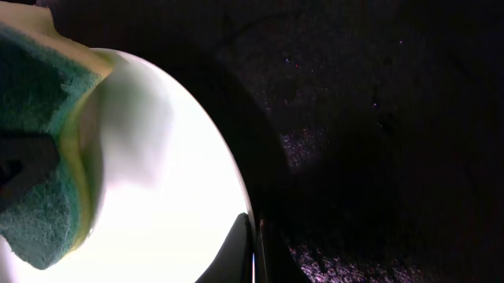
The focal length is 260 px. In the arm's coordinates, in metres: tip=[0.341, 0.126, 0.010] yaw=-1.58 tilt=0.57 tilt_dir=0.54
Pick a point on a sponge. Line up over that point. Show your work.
Sponge: at (53, 71)
Where the gripper would land: (249, 234)
Offset right in the picture ~ -0.067 m
Offset up in the picture ~ 0.059 m
Picture right, in the arm's axes = (cos(yaw), sin(yaw)) = (cos(-1.58), sin(-1.58)) = (-0.009, -1.000)
Picture up, in the arm's axes = (-sin(yaw), cos(yaw)) = (1.000, -0.009)
Move = offset right * picture right + offset up * picture up = -0.067 * (-0.009, -1.000) + 0.059 * (1.000, -0.009) = (0.060, 0.066) m
Target = tip + move = (0.341, 0.126) + (0.060, 0.066) = (0.401, 0.192) m
Length of the move = sqrt(0.060**2 + 0.066**2) = 0.089 m
Lined up already (within 0.02 m)? 0.089 >= 0.02, so no
